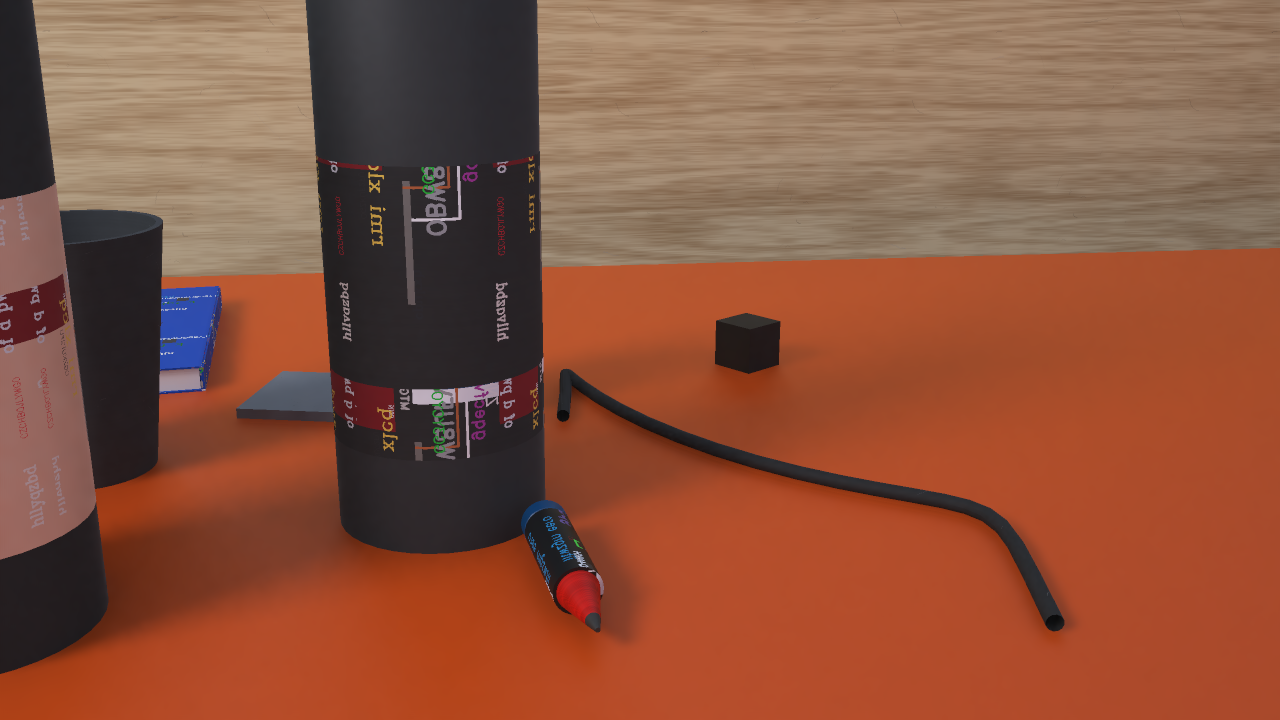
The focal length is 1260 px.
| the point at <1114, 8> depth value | 1186 millimeters |
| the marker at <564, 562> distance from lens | 458 millimeters |
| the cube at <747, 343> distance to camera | 737 millimeters |
